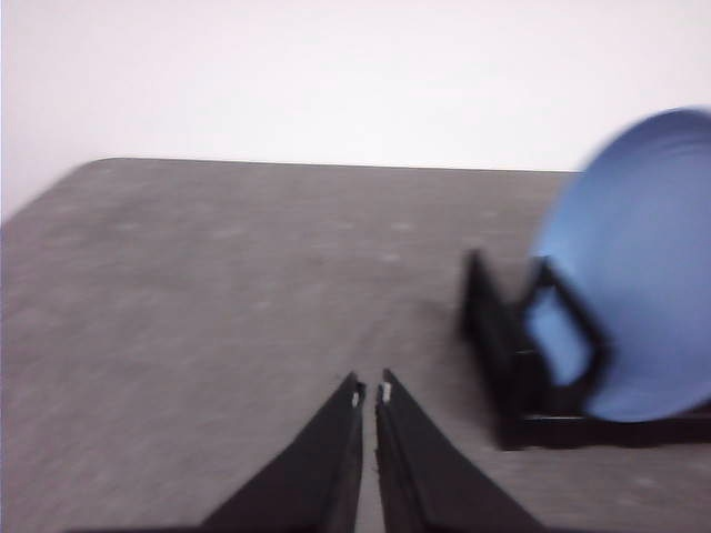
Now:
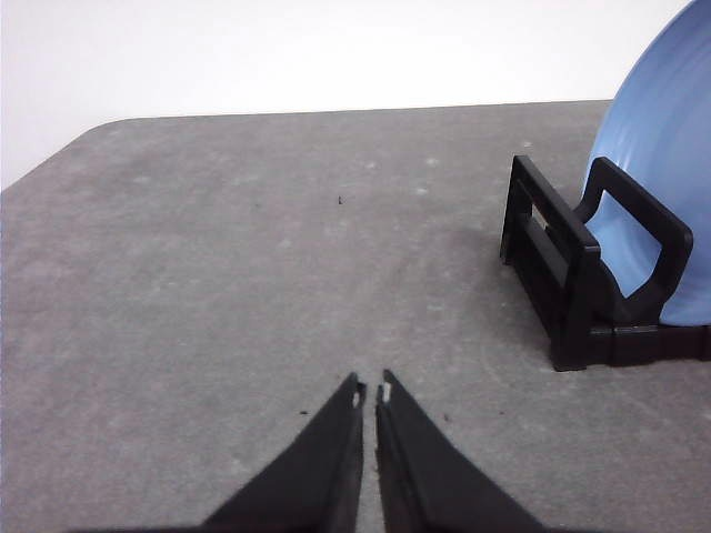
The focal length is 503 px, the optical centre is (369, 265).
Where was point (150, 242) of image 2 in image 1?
[136, 295]
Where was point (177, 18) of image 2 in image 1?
[173, 70]
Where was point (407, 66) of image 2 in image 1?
[386, 130]
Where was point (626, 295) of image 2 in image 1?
[561, 384]
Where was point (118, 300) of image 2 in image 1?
[104, 355]
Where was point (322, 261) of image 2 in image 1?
[297, 325]
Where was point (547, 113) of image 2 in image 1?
[511, 184]
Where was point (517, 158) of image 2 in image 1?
[474, 251]
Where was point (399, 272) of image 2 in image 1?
[366, 341]
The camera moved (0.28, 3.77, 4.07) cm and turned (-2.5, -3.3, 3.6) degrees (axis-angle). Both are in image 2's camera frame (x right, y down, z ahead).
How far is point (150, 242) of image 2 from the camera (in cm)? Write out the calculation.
Same point in image 1: (136, 295)
Lens distortion: small
With the camera's turn undone = (136, 295) rotated by (2.5, 3.3, -3.6) degrees = (172, 286)
Shift in y = 286 − 242 = 44 px
Pixels from centre = 286 − 265 = 21 px
Depth = (focal length × move down − pixels from centre × move ahead) / shift = (503 × 3.77 − 21 × 4.07) / 44 = (1896.31 − 85.47) / 44 = 1810.84 / 44 = 41.2 cm
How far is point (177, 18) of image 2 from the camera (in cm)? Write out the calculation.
Same point in image 1: (173, 70)
Lens distortion: small
With the camera's turn undone = (173, 70) rotated by (2.5, 3.3, -3.6) degrees = (190, 61)
Shift in y = 61 − 18 = 43 px
Pixels from centre = 61 − 265 = -204 px
Depth = (focal length × move down − pixels from centre × move ahead) / shift = (503 × 3.77 − (-204) × 4.07) / 43 = (1896.31 − (-830.28)) / 43 = 2726.59 / 43 = 63.4 cm
